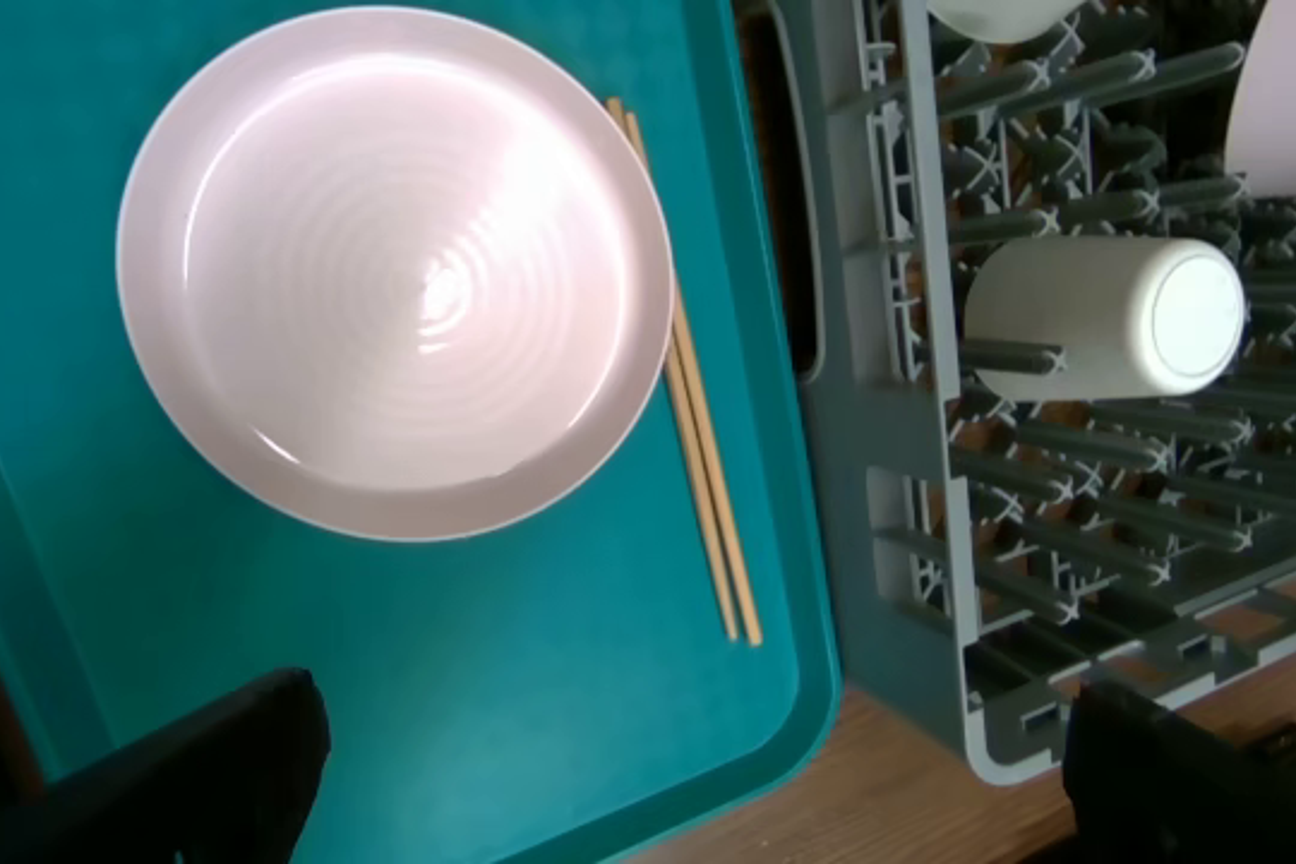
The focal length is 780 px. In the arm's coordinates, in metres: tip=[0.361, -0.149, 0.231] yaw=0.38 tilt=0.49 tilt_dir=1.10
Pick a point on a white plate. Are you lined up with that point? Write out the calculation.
White plate: at (394, 241)
Where the gripper would land: (480, 441)
Gap right in the picture ≈ -0.029 m
Gap up in the picture ≈ 0.076 m
Picture right, in the arm's axes = (cos(yaw), sin(yaw)) = (cos(0.38), sin(0.38)) = (0.929, 0.371)
Picture up, in the arm's axes = (-sin(yaw), cos(yaw)) = (-0.371, 0.929)
Move = gap right × picture right + gap up × picture up = -0.029 × (0.929, 0.371) + 0.076 × (-0.371, 0.929) = (-0.055, 0.060) m
Goal = tip + move = (0.361, -0.149) + (-0.055, 0.060) = (0.306, -0.089) m
Distance to move = √((-0.055)² + 0.060²) = 0.081 m
Lined up (within 0.02 m)? 0.081 ≥ 0.02, so no
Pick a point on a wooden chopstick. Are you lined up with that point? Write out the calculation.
Wooden chopstick: at (687, 392)
Where the gripper would land: (480, 441)
Gap right in the picture ≈ 0.087 m
Gap up in the picture ≈ 0.017 m
Picture right, in the arm's axes = (cos(yaw), sin(yaw)) = (cos(0.38), sin(0.38)) = (0.929, 0.371)
Picture up, in the arm's axes = (-sin(yaw), cos(yaw)) = (-0.371, 0.929)
Move = gap right × picture right + gap up × picture up = 0.087 × (0.929, 0.371) + 0.017 × (-0.371, 0.929) = (0.075, 0.048) m
Goal = tip + move = (0.361, -0.149) + (0.075, 0.048) = (0.436, -0.101) m
Distance to move = √(0.075² + 0.048²) = 0.089 m
Lined up (within 0.02 m)? 0.089 ≥ 0.02, so no
